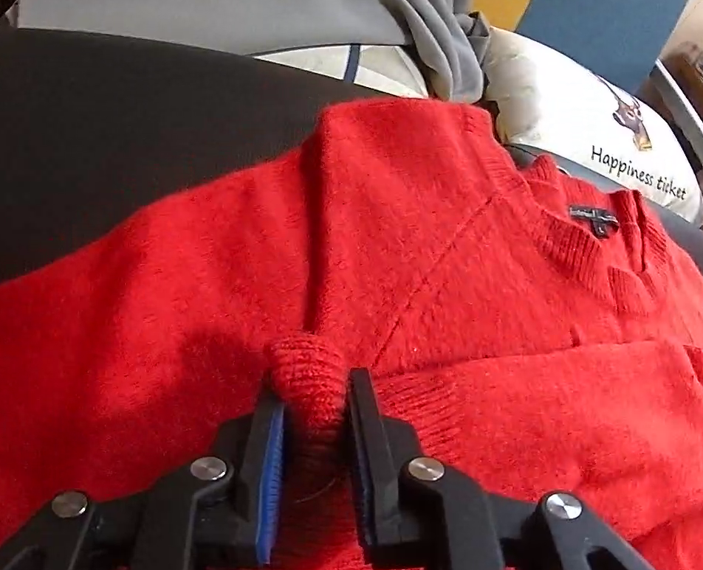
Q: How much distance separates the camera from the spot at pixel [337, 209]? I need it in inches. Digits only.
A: 6.7
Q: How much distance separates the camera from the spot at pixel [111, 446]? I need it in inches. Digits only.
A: 4.4
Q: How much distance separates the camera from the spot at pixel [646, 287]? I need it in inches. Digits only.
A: 9.7
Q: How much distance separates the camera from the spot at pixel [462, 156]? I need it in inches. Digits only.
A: 8.4
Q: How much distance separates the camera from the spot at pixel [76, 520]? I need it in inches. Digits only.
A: 2.4
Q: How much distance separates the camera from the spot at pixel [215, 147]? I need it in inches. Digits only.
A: 7.7
